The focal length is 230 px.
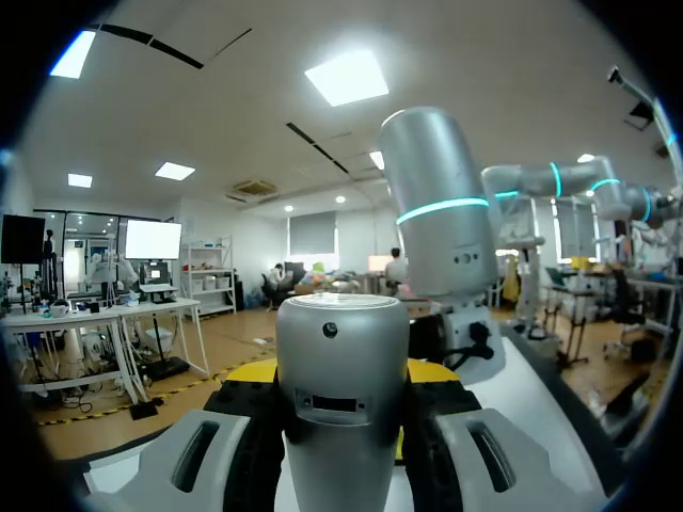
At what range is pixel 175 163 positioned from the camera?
2438 millimetres

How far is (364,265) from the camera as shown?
5.34 meters

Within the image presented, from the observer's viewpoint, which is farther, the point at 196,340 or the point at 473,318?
the point at 196,340

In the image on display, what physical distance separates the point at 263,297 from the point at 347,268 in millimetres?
2328

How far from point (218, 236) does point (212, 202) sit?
32.56 inches

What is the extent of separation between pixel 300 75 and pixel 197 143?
1704 mm

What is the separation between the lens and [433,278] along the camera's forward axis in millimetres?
186

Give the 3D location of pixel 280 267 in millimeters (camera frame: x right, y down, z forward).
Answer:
(-1741, 95, 5754)

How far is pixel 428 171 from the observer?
7.04 inches

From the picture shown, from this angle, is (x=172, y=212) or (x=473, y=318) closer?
(x=473, y=318)

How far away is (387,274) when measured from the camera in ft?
14.42

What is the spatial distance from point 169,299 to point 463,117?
141.76 inches

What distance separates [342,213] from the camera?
17.977 ft

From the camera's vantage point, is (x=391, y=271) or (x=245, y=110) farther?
(x=391, y=271)

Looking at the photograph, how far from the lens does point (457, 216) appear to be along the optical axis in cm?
17.3

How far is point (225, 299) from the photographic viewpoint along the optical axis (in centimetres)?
469.4

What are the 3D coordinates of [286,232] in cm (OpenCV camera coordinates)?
(-173.9, -91.4, 635.2)

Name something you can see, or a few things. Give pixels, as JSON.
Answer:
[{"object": "probe", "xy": [342, 364]}]
